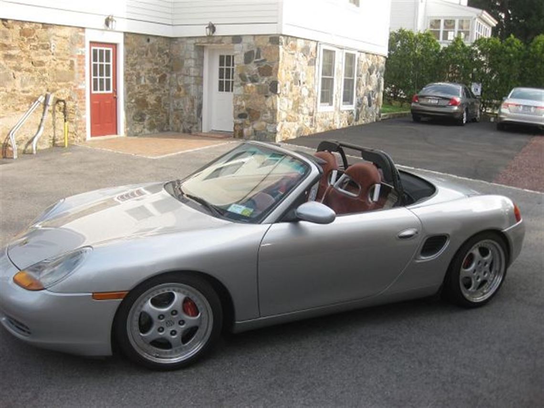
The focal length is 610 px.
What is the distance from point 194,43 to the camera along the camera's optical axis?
15.4 meters

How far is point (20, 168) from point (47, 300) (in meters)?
7.73

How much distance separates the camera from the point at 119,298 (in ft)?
11.1

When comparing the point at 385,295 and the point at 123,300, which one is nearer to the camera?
the point at 123,300

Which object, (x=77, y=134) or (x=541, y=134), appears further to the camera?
(x=541, y=134)

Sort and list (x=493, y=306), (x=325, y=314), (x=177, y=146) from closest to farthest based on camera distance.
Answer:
(x=325, y=314)
(x=493, y=306)
(x=177, y=146)

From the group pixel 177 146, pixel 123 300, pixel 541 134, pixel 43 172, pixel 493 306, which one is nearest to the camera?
pixel 123 300

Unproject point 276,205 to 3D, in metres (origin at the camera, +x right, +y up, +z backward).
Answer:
(0.03, -0.01, -3.97)

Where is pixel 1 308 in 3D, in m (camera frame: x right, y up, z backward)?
(-1.55, -0.60, -3.52)

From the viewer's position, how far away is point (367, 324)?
14.7 feet

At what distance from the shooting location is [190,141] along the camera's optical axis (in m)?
14.3

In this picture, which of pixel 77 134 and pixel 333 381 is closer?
pixel 333 381

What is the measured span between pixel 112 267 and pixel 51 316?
0.41 metres

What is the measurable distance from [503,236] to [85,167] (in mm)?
7765

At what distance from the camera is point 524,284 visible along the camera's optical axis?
552 centimetres

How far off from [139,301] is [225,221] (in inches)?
29.8

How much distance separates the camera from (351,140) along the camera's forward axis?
15.9 m

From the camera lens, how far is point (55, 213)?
443 centimetres

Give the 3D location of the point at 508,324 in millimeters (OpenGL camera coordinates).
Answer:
(1787, -907, -4609)

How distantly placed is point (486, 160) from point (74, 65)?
358 inches

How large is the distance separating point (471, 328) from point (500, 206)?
1062 millimetres

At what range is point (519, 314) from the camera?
15.8 feet

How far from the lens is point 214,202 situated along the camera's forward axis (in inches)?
166
